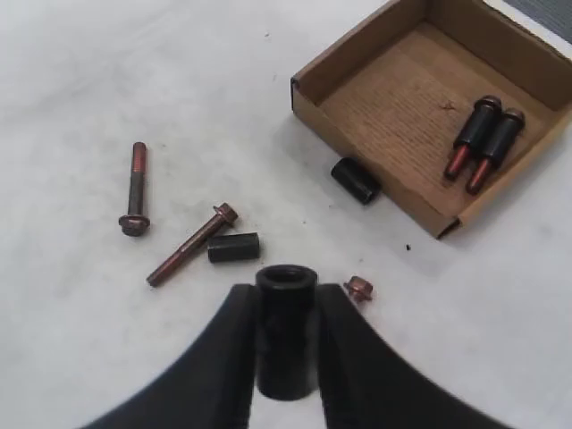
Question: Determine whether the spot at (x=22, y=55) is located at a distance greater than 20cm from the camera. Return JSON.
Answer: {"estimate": true}

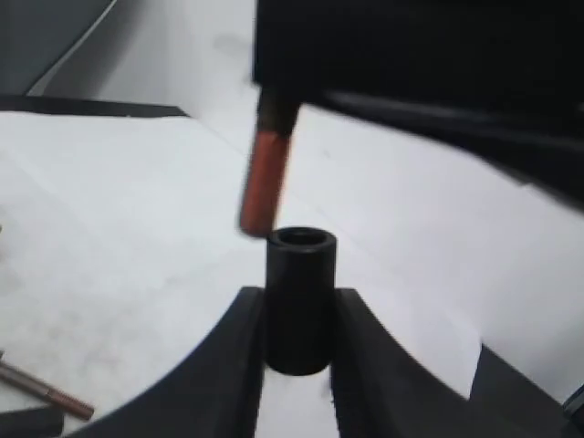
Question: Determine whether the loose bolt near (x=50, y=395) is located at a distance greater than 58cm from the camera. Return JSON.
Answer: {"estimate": false}

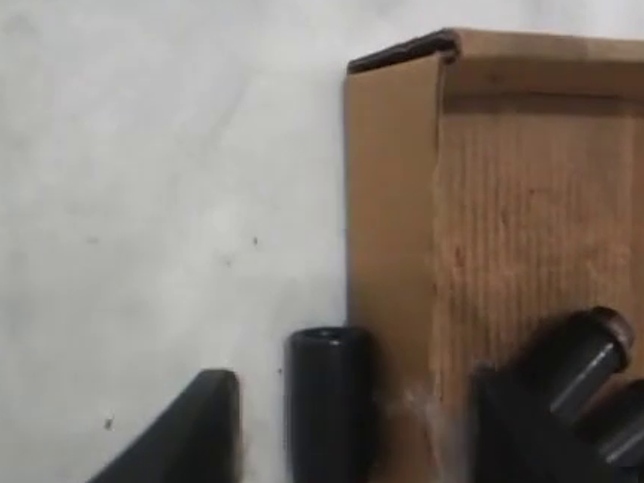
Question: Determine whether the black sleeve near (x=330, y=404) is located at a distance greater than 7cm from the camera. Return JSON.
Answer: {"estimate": true}

